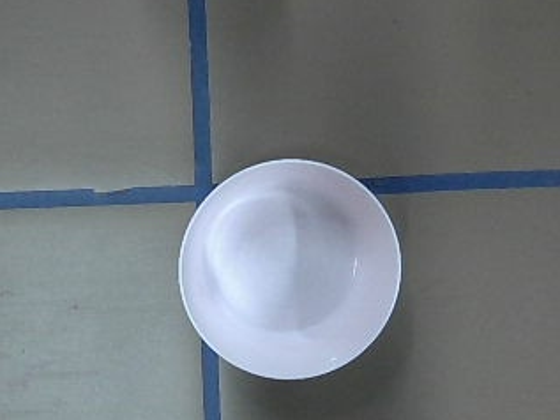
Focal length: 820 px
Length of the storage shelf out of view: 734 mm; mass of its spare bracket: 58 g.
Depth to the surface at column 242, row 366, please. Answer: 43.8 cm
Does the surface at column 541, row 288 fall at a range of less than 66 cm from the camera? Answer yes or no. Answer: yes
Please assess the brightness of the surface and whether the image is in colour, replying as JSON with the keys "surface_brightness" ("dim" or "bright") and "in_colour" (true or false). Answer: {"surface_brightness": "dim", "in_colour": true}
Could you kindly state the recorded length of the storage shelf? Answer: The recorded length of the storage shelf is 734 mm.
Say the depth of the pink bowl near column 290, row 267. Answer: 47.6 cm
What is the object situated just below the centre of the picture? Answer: A white bowl
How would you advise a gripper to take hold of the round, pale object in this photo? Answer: It should pinch the rim gently from above and keep the object level while lifting it.
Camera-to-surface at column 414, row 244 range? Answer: 48.4 cm
